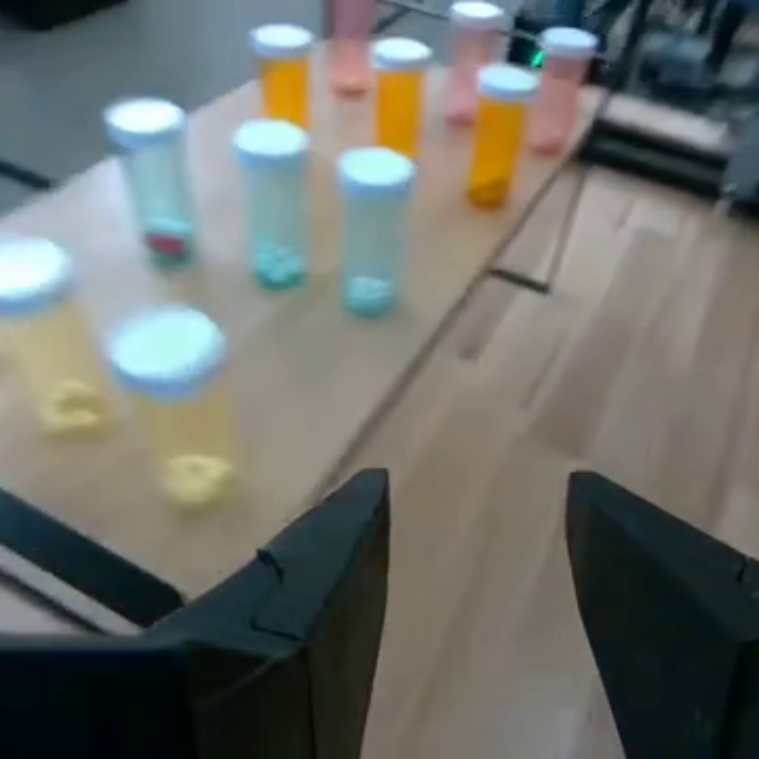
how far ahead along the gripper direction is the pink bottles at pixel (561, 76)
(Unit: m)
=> I'd say 0.295 metres.
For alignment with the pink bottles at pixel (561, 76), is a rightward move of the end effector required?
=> yes
